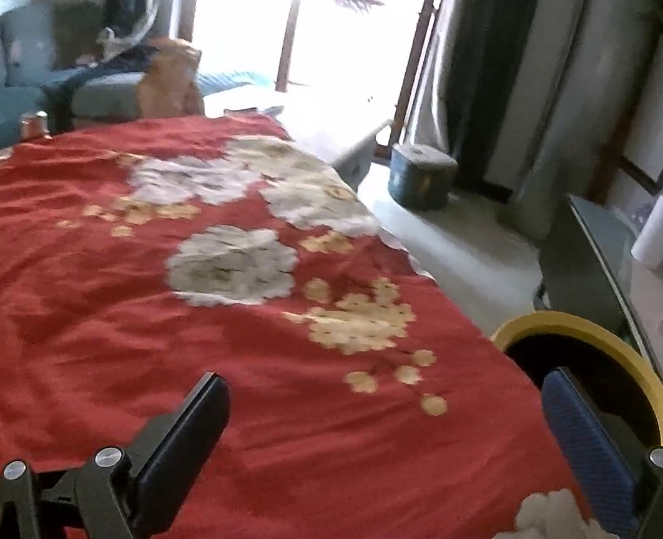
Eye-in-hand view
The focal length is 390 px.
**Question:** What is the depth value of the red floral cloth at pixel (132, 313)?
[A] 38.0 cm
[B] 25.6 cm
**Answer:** [B]

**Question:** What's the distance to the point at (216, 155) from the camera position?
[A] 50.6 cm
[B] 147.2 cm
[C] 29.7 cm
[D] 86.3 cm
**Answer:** [A]

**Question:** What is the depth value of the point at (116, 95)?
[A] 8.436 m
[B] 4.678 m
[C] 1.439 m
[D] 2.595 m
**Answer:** [C]

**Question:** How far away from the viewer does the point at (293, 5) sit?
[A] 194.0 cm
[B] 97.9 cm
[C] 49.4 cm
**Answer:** [A]

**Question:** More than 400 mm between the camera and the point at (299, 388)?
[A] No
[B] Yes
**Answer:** [A]

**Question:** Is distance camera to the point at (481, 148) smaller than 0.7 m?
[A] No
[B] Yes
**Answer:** [A]

